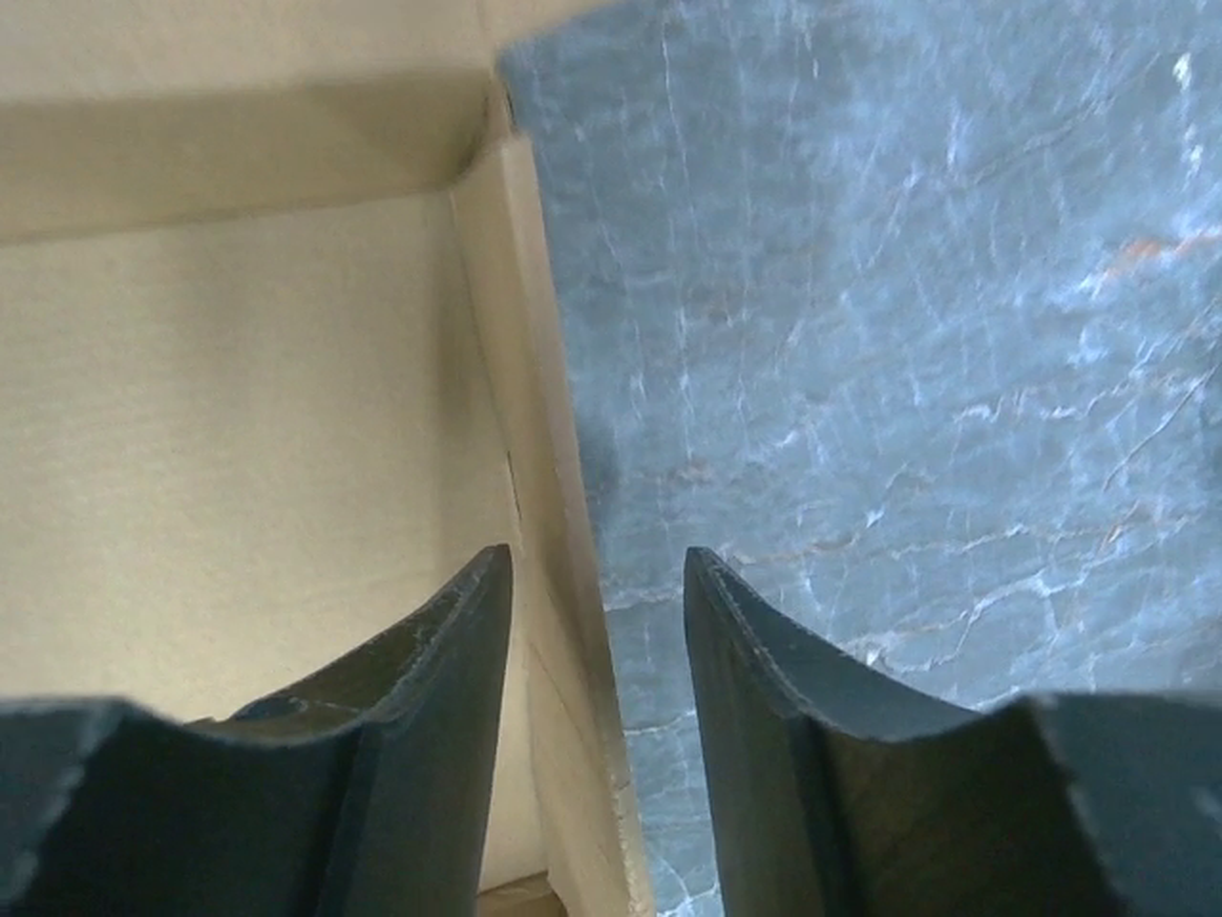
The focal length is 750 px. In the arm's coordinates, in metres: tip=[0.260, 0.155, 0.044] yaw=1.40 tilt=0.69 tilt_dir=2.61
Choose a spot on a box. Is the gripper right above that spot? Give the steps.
Box: pixel (287, 392)
Going straight down, the gripper lands at: (558, 514)
Offset right in the picture ≈ -0.058 m
Offset up in the picture ≈ 0.033 m
Picture right, in the arm's axes = (cos(yaw), sin(yaw)) = (cos(1.40), sin(1.40)) = (0.170, 0.985)
Picture up, in the arm's axes = (-sin(yaw), cos(yaw)) = (-0.985, 0.170)
Move = offset right × picture right + offset up × picture up = -0.058 × (0.170, 0.985) + 0.033 × (-0.985, 0.170) = (-0.042, -0.052) m
Target = tip + move = (0.260, 0.155) + (-0.042, -0.052) = (0.218, 0.103) m
Distance to move = √((-0.042)² + (-0.052)²) = 0.067 m
Lined up (within 0.02 m)? 0.067 ≥ 0.02, so no
